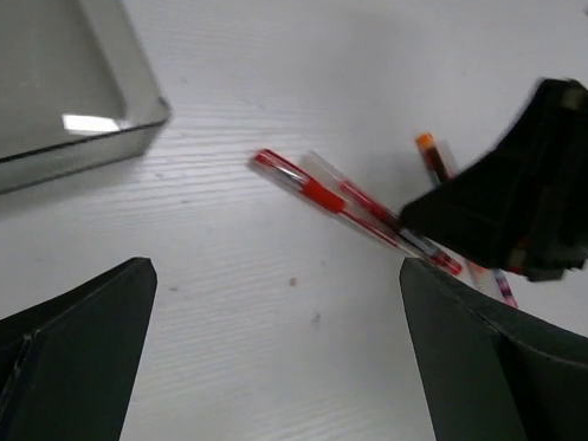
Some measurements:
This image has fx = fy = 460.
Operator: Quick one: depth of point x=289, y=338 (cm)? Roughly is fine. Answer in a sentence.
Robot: The depth of point x=289, y=338 is 27 centimeters.
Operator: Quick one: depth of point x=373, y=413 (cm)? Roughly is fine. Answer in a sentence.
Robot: The depth of point x=373, y=413 is 28 centimeters.
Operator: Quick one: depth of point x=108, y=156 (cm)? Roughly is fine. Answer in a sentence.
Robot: The depth of point x=108, y=156 is 23 centimeters.
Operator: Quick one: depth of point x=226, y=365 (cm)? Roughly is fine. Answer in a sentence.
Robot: The depth of point x=226, y=365 is 25 centimeters.
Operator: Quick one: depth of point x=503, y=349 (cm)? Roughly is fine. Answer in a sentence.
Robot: The depth of point x=503, y=349 is 8 centimeters.
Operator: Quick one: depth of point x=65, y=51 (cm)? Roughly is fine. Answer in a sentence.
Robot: The depth of point x=65, y=51 is 24 centimeters.
